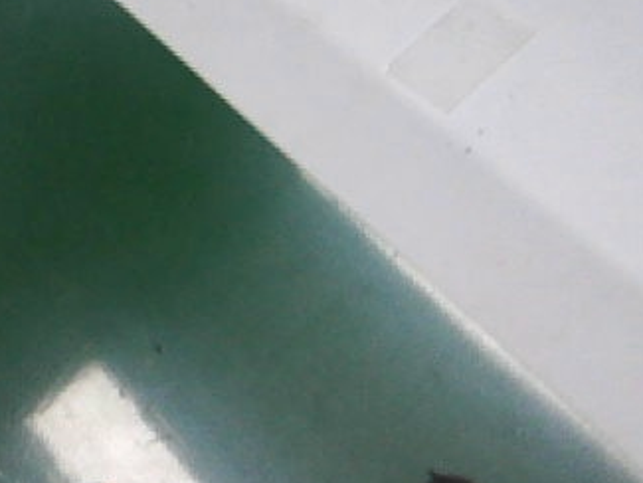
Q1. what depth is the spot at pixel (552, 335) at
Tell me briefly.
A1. The spot at pixel (552, 335) has a depth from the camera of 30.4 centimeters.

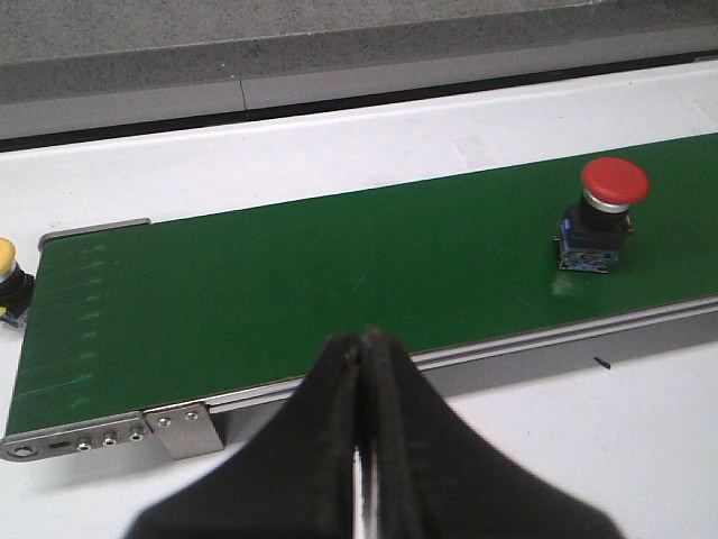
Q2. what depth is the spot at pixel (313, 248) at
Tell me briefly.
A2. The spot at pixel (313, 248) has a depth from the camera of 39.3 centimeters.

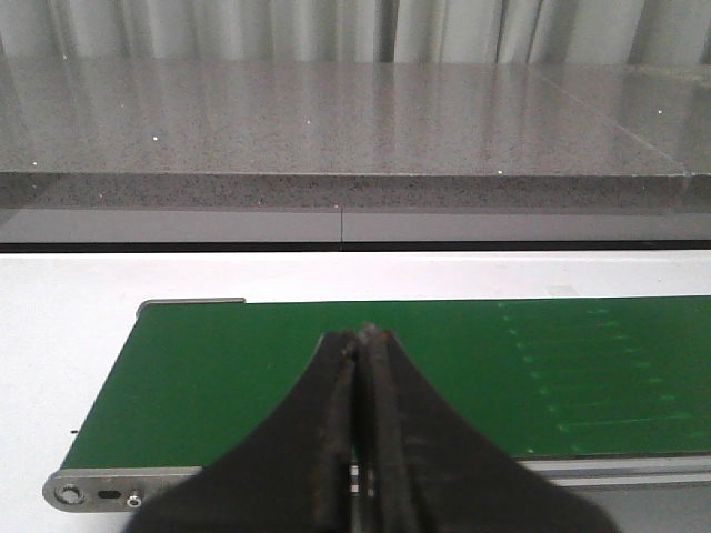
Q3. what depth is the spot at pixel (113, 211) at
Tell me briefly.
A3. The spot at pixel (113, 211) has a depth from the camera of 59.6 centimeters.

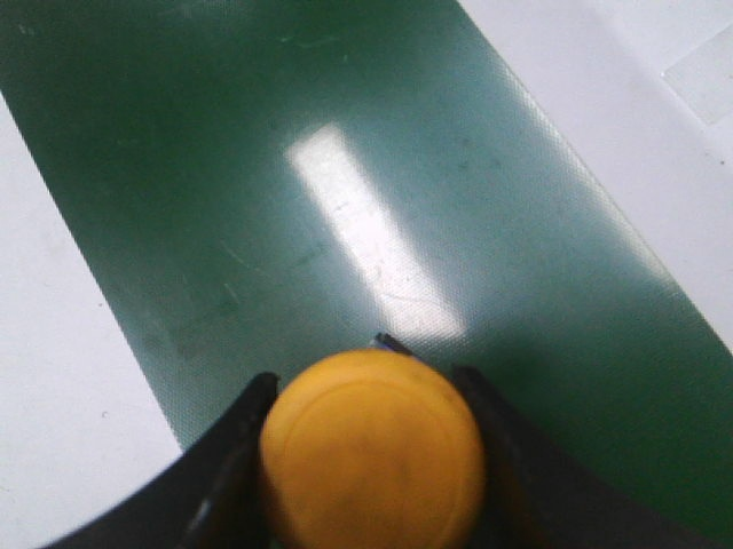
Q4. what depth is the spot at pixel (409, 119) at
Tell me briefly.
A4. The spot at pixel (409, 119) has a depth from the camera of 18.2 centimeters.

